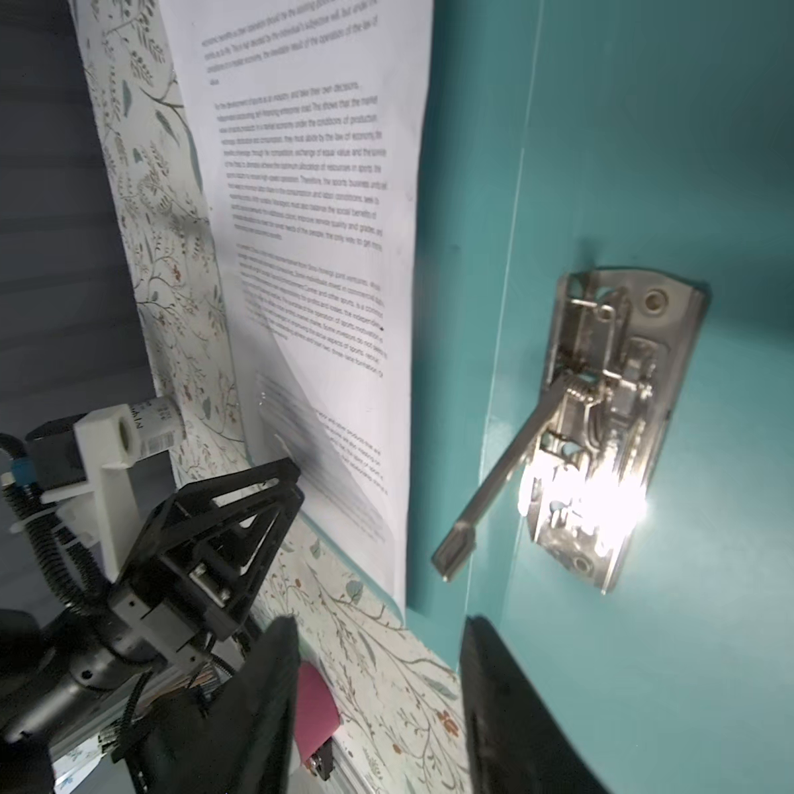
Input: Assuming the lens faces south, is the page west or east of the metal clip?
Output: east
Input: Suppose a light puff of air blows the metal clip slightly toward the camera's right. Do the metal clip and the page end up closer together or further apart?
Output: further apart
